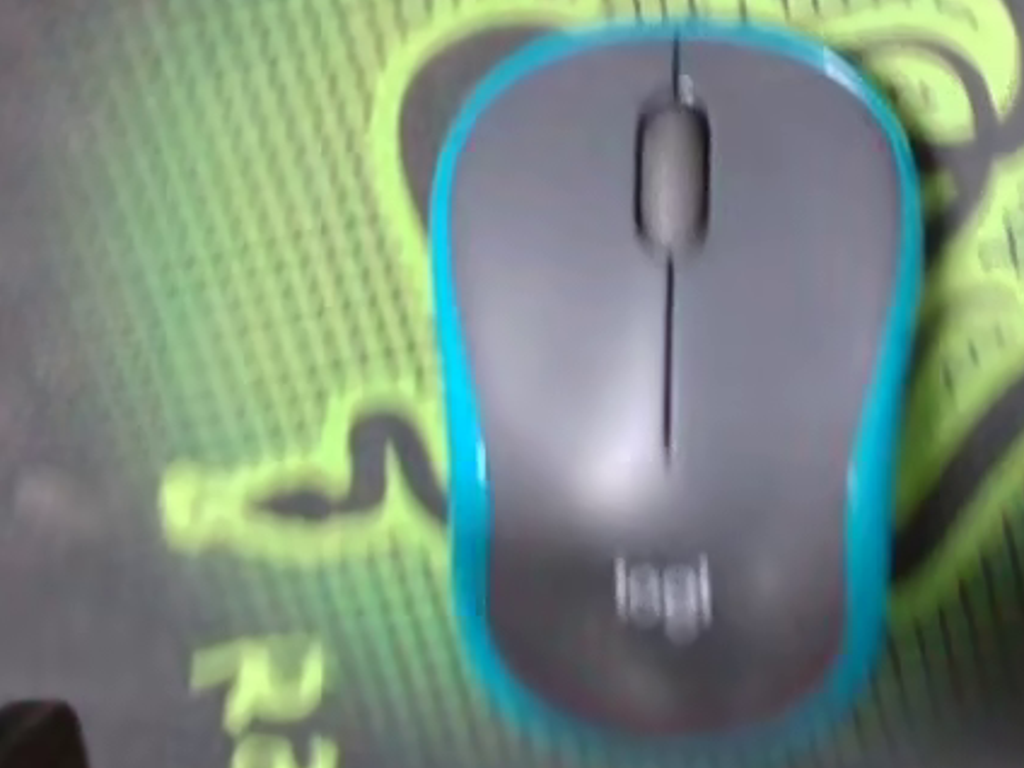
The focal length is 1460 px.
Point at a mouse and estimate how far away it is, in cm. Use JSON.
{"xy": [675, 211], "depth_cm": 16.4}
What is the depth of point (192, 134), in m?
0.19
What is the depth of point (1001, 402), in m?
0.19
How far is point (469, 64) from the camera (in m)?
0.18
